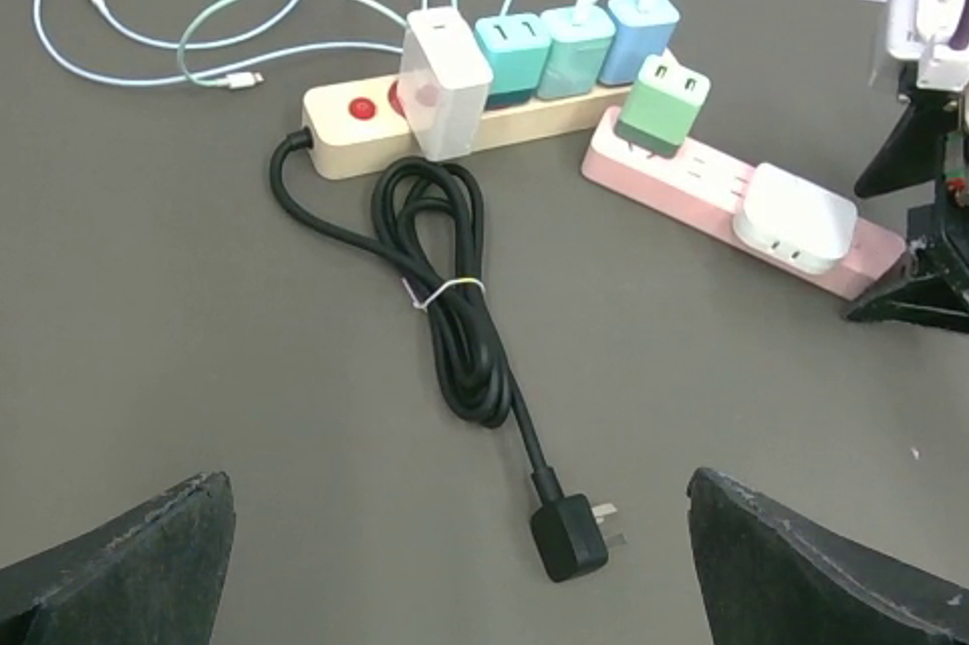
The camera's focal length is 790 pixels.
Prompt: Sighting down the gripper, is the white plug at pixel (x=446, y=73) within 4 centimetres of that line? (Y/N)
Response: N

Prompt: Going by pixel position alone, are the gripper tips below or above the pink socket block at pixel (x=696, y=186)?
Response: below

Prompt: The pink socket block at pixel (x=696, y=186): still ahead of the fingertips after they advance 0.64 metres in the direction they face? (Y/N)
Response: N

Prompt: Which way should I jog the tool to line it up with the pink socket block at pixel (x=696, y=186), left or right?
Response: right

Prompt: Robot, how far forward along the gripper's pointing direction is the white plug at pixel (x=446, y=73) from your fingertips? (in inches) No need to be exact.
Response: 12

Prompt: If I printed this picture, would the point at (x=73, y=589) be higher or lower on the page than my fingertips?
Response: lower

